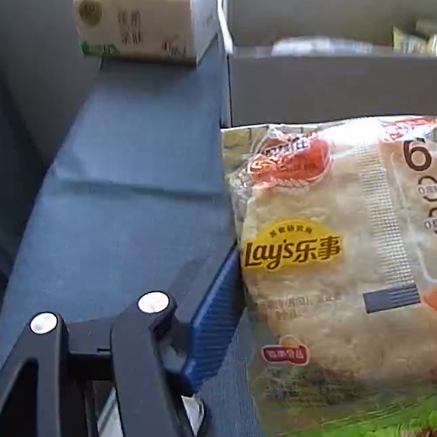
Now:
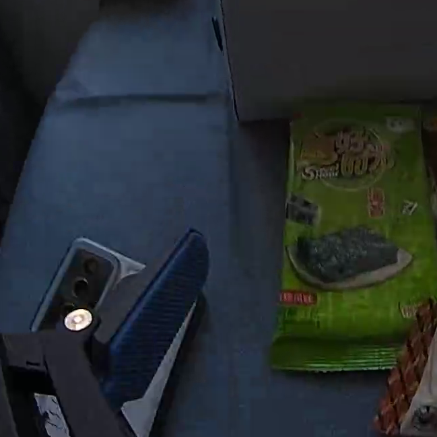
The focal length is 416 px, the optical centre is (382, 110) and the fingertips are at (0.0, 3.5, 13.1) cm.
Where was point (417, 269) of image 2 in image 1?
[417, 396]
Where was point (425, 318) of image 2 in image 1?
out of view
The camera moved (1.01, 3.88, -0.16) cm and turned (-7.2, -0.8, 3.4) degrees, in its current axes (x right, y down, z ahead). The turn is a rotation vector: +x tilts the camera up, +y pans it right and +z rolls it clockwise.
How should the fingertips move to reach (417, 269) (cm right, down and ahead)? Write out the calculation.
Match in image 1: (417, 396)
Lens distortion: too large to triangulate
Depth by eye ≈ 17.3 cm
Right of the camera ≈ 1.5 cm
Down from the camera ≈ 7.0 cm
Offset = (right, down, depth) - fingertips = (1.5, 7.0, 17.3) - (0.0, 3.5, 13.1) = (1.5, 3.5, 4.2) cm
Between the fingers? no
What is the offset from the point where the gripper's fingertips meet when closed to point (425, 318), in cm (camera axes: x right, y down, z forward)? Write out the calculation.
Match in image 1: out of view, so can't triangulate
Depth by eye ≈ 15.2 cm
Right of the camera ≈ 1.7 cm
Down from the camera ≈ 8.4 cm
Offset = (right, down, depth) - fingertips = (1.7, 8.4, 15.2) - (0.0, 3.5, 13.1) = (1.7, 4.9, 2.1) cm
Between the fingers? no
